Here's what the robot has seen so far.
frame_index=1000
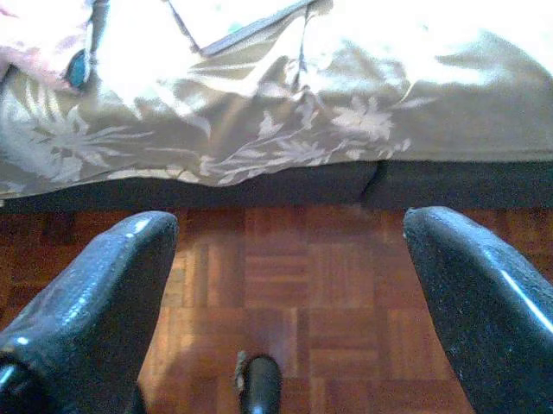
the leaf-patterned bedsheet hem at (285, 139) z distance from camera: 14.8 in
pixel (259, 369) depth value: 24.8 in
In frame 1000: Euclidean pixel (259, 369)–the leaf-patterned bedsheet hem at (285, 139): 18.0 in
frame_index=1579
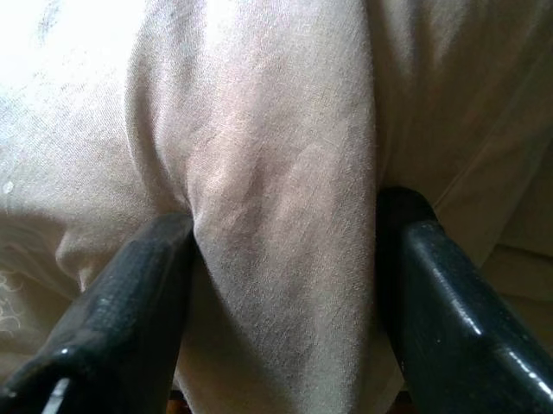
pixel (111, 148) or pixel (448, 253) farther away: pixel (111, 148)
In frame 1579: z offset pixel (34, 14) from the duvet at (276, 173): 1.1 in
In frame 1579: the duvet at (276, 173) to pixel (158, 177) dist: 1.4 in
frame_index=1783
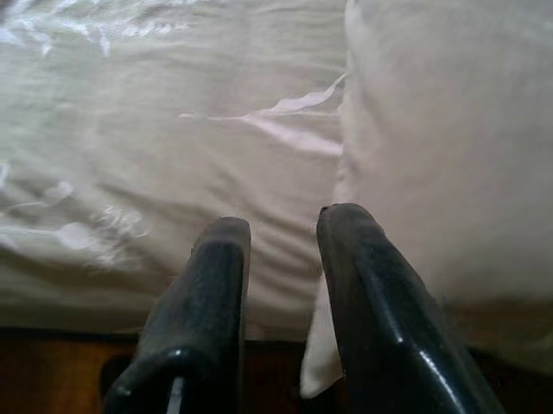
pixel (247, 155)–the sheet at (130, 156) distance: 3.1 in
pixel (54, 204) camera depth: 8.9 in
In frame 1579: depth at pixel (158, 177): 3.7 in
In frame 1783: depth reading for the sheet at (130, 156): 9.0 in
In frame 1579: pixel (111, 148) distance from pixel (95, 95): 0.6 in
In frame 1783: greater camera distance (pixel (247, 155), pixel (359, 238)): pixel (247, 155)
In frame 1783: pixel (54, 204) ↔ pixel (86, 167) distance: 1.2 in
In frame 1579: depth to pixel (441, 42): 2.9 in
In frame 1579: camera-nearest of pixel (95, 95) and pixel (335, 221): pixel (335, 221)
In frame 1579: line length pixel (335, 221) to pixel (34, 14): 4.4 in
